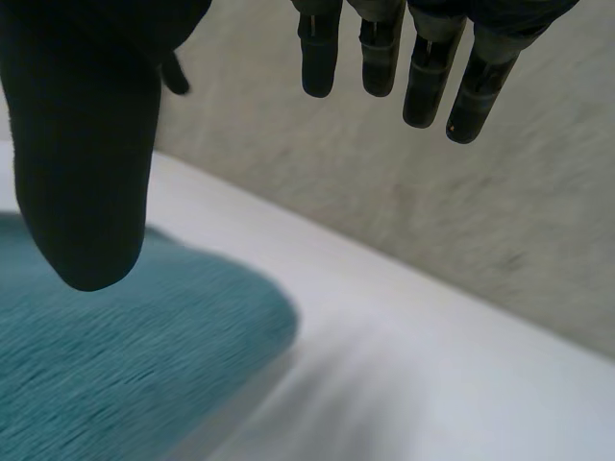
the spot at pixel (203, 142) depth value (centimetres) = 81
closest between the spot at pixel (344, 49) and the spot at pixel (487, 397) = spot at pixel (487, 397)
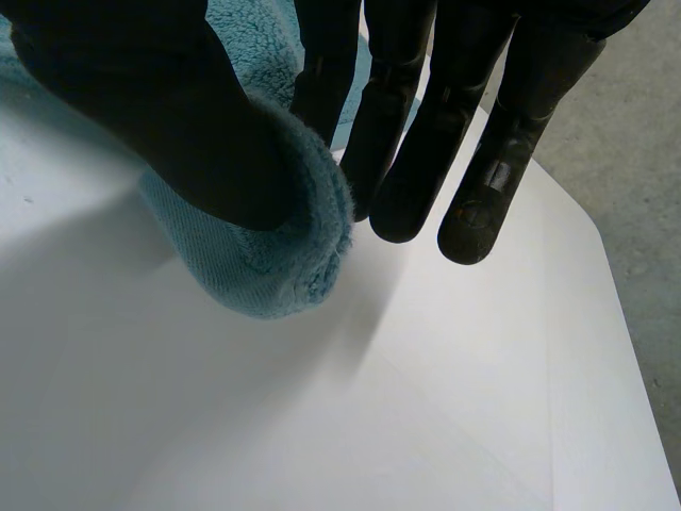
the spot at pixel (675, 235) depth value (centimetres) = 60
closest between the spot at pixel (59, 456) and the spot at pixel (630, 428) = spot at pixel (59, 456)
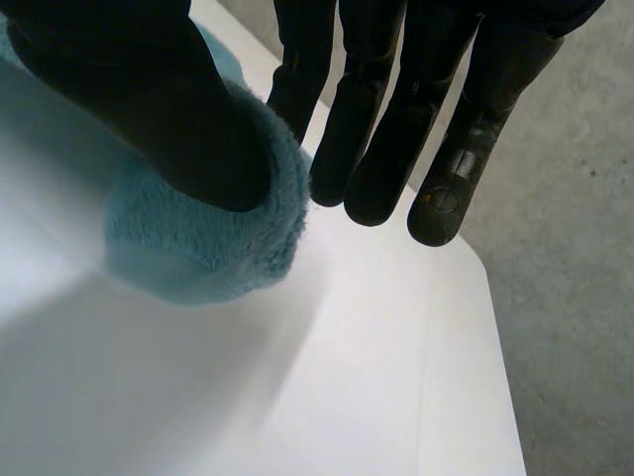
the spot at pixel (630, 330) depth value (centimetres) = 66
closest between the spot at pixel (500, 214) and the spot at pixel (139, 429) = spot at pixel (139, 429)
